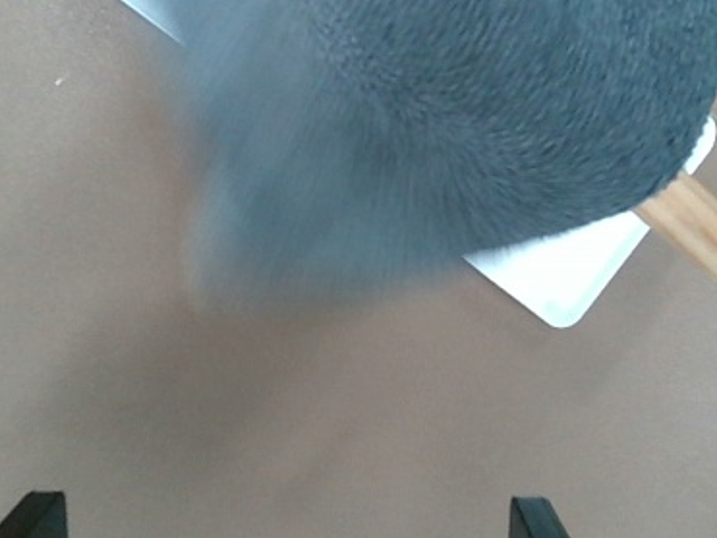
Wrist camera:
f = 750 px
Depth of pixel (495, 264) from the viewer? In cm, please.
~30.3 centimetres
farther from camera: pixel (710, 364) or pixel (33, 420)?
pixel (710, 364)
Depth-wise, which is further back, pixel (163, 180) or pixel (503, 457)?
pixel (503, 457)
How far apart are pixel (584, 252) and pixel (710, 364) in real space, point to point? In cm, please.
~9.1 centimetres
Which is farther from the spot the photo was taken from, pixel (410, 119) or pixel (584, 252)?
pixel (584, 252)
